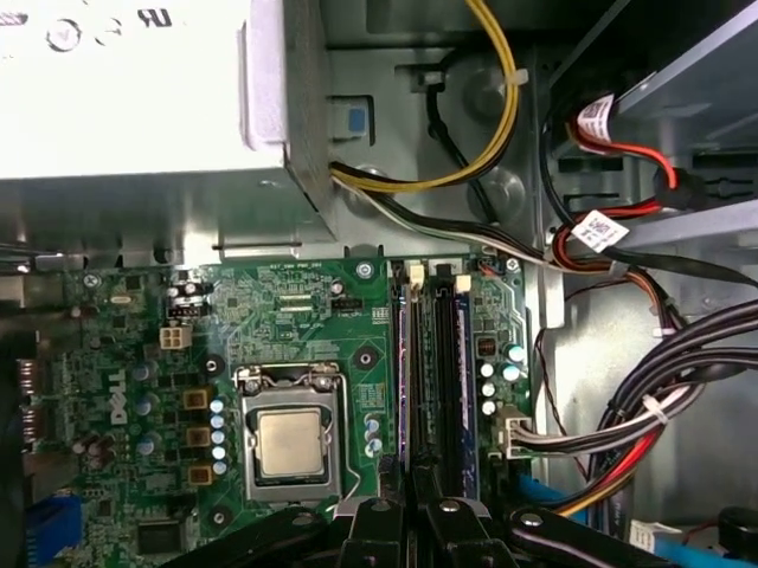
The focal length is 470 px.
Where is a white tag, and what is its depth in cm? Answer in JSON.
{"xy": [598, 231], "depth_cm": 16.2}
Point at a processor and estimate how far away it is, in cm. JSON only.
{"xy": [289, 445], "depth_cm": 22.5}
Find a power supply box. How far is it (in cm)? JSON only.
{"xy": [132, 84], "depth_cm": 8.8}
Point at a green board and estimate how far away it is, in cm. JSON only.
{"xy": [296, 307], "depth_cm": 23.1}
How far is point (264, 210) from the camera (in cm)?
13.6
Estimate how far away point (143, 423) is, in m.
0.229
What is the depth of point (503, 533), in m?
0.095
